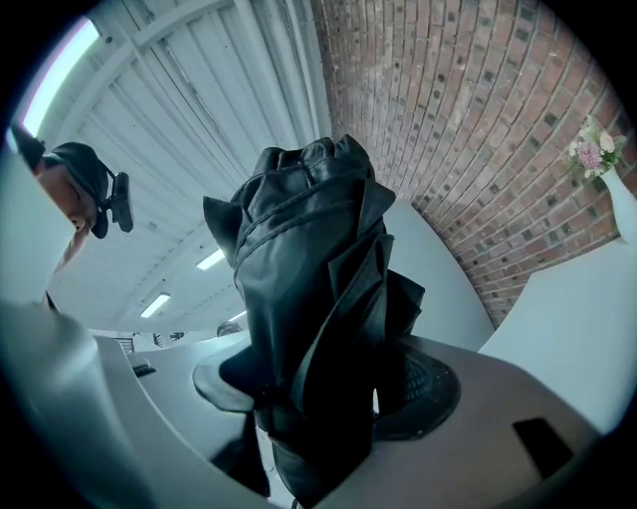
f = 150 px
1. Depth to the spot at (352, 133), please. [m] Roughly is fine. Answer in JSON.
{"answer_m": 1.0}
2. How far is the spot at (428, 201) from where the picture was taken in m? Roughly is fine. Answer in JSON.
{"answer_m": 0.8}
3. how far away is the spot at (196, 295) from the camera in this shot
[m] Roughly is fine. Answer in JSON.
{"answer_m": 2.8}
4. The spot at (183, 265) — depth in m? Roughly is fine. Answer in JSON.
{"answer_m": 1.9}
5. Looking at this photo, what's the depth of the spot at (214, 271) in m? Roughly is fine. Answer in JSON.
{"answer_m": 2.6}
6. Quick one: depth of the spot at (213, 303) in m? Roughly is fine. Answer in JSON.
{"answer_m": 3.4}
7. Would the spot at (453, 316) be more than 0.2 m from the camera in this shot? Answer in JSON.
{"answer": true}
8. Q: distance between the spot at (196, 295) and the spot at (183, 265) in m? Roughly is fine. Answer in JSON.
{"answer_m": 1.4}
